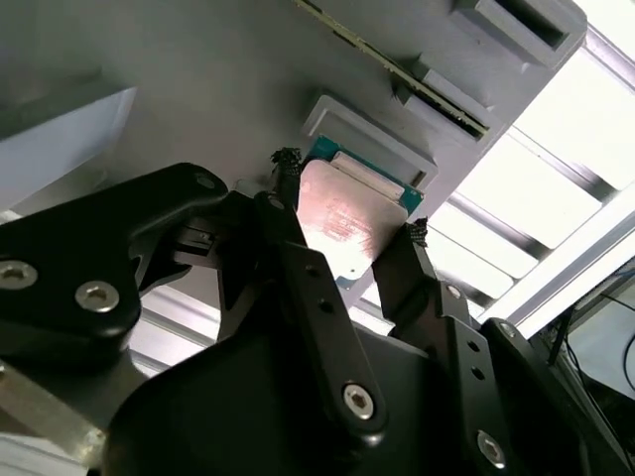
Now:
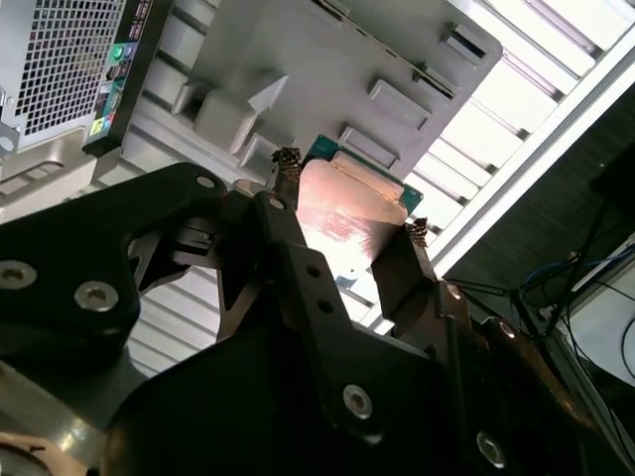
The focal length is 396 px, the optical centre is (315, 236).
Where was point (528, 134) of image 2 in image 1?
[613, 192]
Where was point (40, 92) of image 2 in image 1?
out of view
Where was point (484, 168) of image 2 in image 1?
[525, 248]
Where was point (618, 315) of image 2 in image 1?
[621, 329]
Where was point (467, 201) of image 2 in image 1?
[491, 299]
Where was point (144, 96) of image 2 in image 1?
out of view
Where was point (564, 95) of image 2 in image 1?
out of view
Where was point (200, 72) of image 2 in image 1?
out of view
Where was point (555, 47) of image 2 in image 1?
out of view
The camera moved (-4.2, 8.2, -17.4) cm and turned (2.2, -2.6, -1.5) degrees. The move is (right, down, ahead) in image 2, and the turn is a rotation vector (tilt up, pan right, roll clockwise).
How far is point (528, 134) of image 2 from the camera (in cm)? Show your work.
In image 1: (613, 192)
Lens distortion: small
Corrected for the turn = (613, 192) rotated by (-2.2, 2.6, 1.5) degrees = (642, 214)
Parallax in x = 642 - 528 = 114 px
Pixels from centre = 642 - 315 = 327 px
Depth = (focal length * move right - pixels from centre * move ahead) / parallax = (396 * (-4.2) - 327 * (-17.4)) / 114 = (-1663.2 - (-5689.8)) / 114 = 4026.6 / 114 = 35.3 cm
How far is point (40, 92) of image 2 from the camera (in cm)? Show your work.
In image 1: out of view, so can't triangulate
Estimated depth ≈ 25.2 cm
